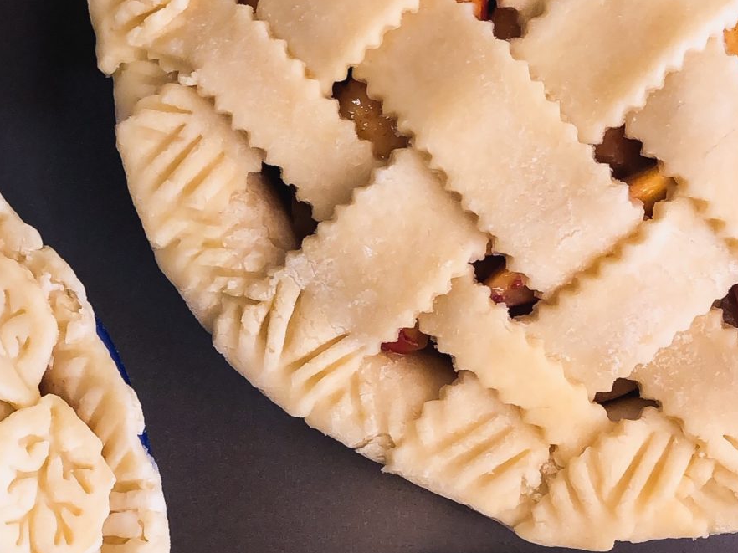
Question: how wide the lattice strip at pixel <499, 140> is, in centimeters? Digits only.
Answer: 3.3

